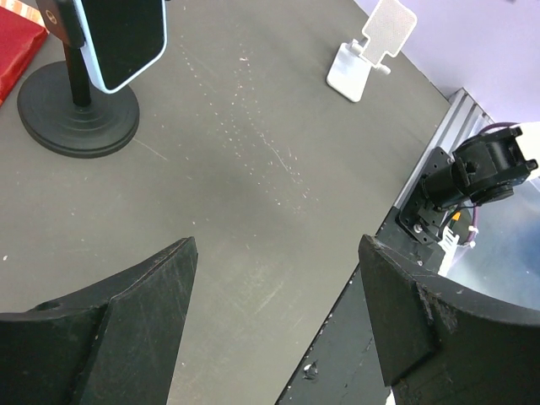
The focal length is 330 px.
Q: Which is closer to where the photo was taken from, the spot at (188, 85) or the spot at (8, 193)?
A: the spot at (8, 193)
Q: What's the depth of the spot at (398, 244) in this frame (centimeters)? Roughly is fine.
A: 48 centimeters
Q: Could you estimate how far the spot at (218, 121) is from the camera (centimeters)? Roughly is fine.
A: 42 centimeters
